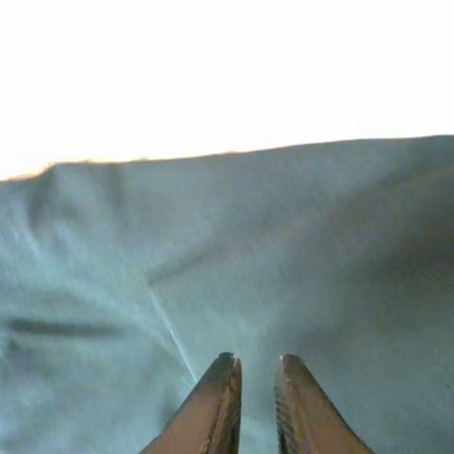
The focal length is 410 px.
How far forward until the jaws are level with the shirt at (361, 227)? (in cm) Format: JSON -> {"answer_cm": 8}
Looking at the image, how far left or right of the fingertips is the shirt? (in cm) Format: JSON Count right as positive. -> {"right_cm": 4}
